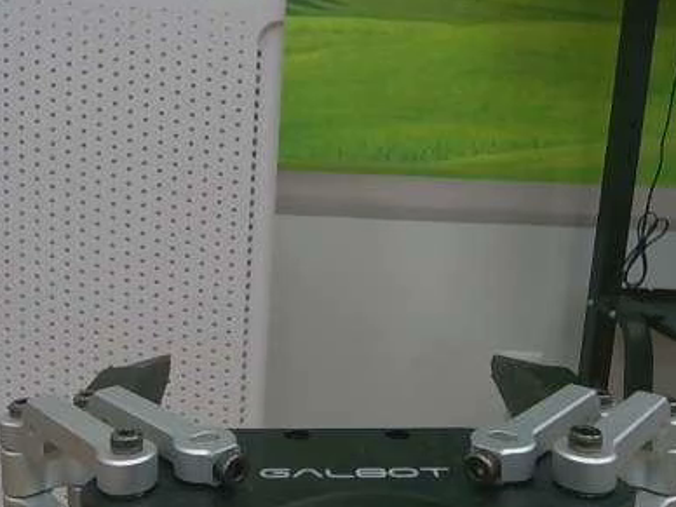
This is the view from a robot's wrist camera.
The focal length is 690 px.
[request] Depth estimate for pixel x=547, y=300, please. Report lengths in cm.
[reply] The depth is 139.5 centimeters.
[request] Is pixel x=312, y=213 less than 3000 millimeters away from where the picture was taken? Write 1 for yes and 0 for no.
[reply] 1
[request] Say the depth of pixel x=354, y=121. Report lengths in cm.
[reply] The camera is 128.3 centimeters from pixel x=354, y=121.
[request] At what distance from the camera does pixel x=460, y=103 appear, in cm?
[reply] I'd estimate 129.3 centimeters.
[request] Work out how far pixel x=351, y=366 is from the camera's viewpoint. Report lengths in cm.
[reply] 138.9 centimeters, roughly.
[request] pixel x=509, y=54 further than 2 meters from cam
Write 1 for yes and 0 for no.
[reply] 0
